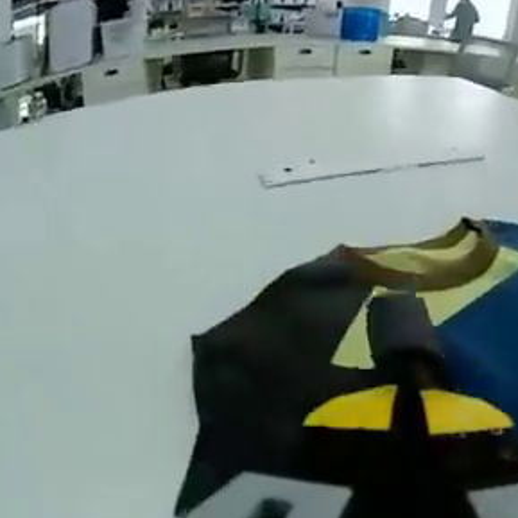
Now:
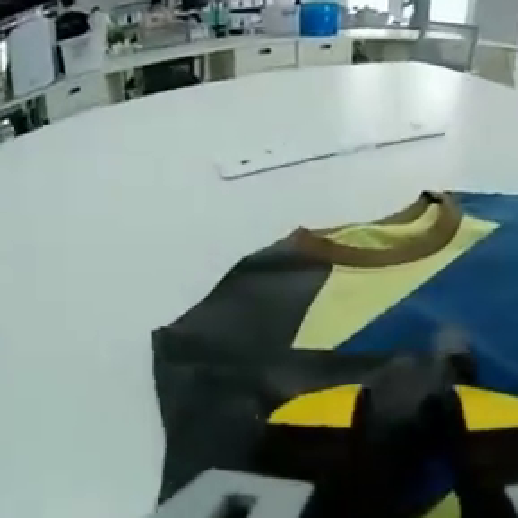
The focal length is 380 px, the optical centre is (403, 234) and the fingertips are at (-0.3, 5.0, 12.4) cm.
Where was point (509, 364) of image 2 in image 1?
out of view
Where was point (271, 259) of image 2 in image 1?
[313, 274]
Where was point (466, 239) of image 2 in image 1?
[502, 270]
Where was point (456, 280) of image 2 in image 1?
[489, 310]
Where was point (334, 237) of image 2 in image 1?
[374, 258]
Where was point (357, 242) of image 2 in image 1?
[397, 265]
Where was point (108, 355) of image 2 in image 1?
[142, 354]
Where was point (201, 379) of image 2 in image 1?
[239, 386]
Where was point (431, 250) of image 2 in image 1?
[467, 278]
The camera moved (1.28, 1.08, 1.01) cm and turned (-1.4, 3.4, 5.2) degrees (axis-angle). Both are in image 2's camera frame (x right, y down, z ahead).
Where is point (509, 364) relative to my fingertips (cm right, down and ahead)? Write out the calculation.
In image 1: out of view, so can't triangulate
Depth ≈ 18.2 cm
Right of the camera ≈ 5.5 cm
Down from the camera ≈ 6.7 cm
From the fingertips = (right, down, depth) - fingertips = (5.5, 6.7, 18.2) - (-0.3, 5.0, 12.4) = (5.8, 1.7, 5.8) cm
Would the fingertips close on that exact spot? no
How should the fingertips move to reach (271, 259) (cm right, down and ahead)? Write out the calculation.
In image 1: (313, 274)
Lens distortion: too large to triangulate
Depth ≈ 23.0 cm
Right of the camera ≈ -8.4 cm
Down from the camera ≈ 1.6 cm
From the fingertips = (right, down, depth) - fingertips = (-8.4, 1.6, 23.0) - (-0.3, 5.0, 12.4) = (-8.1, -3.4, 10.6) cm
Would the fingertips close on that exact spot? no
